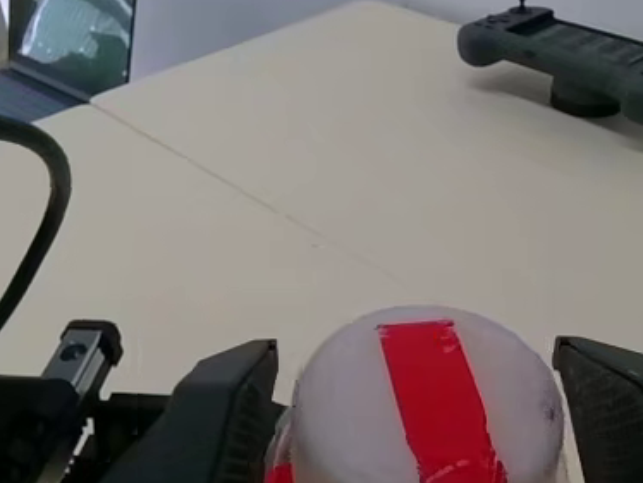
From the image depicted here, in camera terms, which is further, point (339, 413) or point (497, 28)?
point (497, 28)

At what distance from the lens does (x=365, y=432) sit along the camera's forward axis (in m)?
0.084

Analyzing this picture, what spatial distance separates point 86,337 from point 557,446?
120 mm

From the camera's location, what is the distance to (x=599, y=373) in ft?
0.264

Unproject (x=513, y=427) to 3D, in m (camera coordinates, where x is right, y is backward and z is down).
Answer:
(0.025, -0.084, 0.024)

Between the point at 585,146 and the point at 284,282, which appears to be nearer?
the point at 284,282

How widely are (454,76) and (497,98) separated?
62 millimetres

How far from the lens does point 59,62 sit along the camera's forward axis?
1040 millimetres

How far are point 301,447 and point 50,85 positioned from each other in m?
1.077

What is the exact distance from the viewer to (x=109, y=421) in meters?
0.161

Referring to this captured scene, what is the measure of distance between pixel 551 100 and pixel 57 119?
448 millimetres

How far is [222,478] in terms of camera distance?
0.065 metres

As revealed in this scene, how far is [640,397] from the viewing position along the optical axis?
0.236 ft

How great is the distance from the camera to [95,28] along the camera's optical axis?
0.991 meters

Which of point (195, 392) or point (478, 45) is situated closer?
point (195, 392)

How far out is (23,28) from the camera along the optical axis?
1083mm

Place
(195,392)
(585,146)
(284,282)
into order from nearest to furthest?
(195,392)
(284,282)
(585,146)

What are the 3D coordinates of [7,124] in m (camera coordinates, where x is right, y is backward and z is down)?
(-0.072, -0.162, -0.027)

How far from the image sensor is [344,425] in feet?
0.281

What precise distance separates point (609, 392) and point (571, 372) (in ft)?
0.034

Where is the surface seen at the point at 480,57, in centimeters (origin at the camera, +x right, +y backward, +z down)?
(14.0, -60.3, -16.0)

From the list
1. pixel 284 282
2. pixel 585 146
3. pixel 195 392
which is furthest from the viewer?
pixel 585 146
